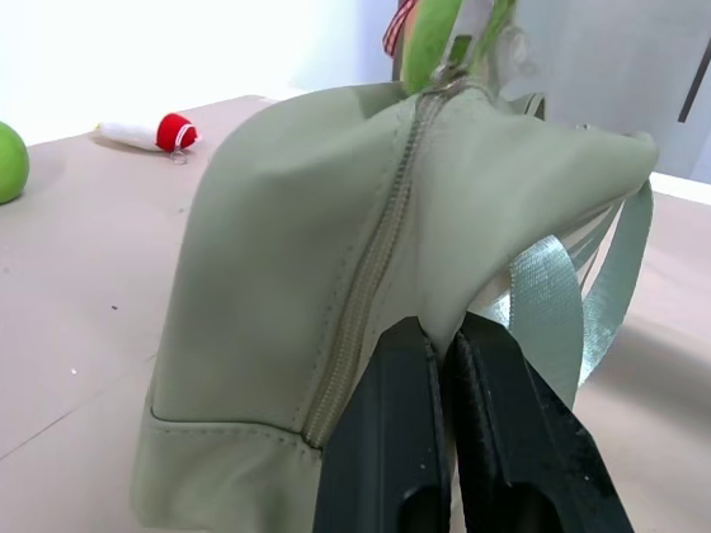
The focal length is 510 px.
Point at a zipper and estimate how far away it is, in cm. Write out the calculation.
Position in the image: (332, 396)
Endpoints: (307, 442), (448, 81)
Apparent size = √((448 − 307)² + (442 − 81)²) = 388 px
Actual size ≈ 9.2 cm
Depth = focal length × actual size / apparent size = 510 × 9.2 / 388 = 12.1 cm
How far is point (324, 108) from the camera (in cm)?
12.1
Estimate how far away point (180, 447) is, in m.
0.13
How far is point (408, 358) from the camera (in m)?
0.07
